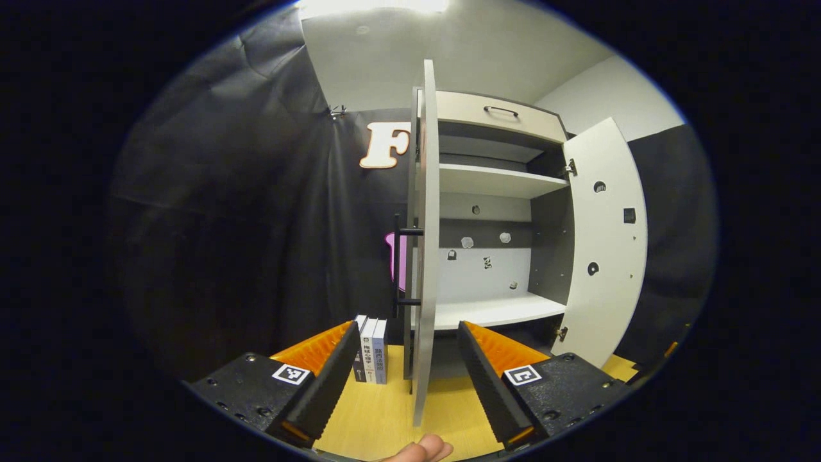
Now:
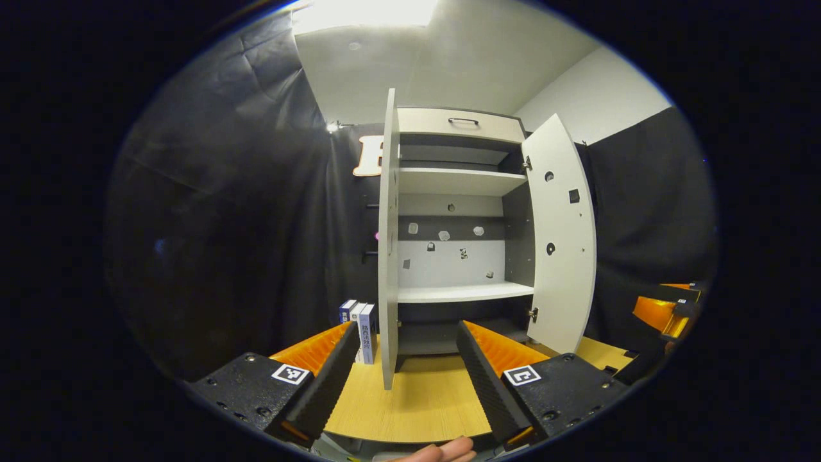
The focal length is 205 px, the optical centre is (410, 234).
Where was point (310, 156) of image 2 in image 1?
[309, 144]
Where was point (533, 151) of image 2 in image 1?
[580, 154]
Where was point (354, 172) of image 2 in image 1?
[361, 163]
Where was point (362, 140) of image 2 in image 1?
[370, 127]
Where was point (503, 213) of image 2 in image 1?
[531, 218]
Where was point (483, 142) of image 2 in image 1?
[522, 137]
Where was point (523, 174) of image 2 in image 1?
[565, 179]
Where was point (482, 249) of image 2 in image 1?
[507, 258]
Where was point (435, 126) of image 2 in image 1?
[471, 114]
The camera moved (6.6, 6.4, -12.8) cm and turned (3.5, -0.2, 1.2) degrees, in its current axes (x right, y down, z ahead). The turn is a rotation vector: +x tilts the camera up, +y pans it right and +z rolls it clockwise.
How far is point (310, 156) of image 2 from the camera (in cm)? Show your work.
In image 1: (309, 144)
Lens distortion: too large to triangulate
Depth by eye ≈ 85.2 cm
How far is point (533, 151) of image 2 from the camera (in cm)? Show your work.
In image 1: (580, 154)
Lens distortion: too large to triangulate
Depth by eye ≈ 50.8 cm
